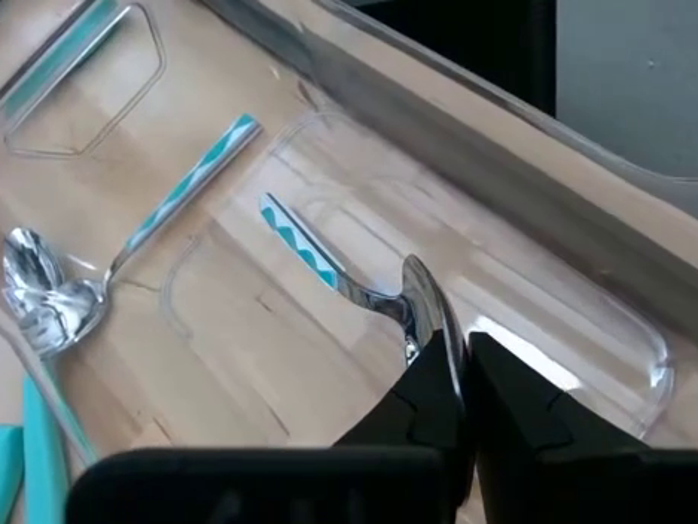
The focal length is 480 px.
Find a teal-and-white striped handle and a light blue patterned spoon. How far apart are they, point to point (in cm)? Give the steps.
Teal-and-white striped handle: pixel (243, 128), depth ≈ 27.4 cm
Light blue patterned spoon: pixel (69, 307), depth ≈ 26.1 cm
Offset across the image ≈ 13.7 cm
Depth offset = 27.4 - 26.1 = 1.3 cm
Total distance = √(offset across the image² + depth offset²) = √(13.7² + 1.3²) = 13.8 cm
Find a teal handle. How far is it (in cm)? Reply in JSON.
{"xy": [2, 453], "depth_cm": 24.1}
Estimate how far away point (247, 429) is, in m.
0.224
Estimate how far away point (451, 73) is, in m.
0.235
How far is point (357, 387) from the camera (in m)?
0.216
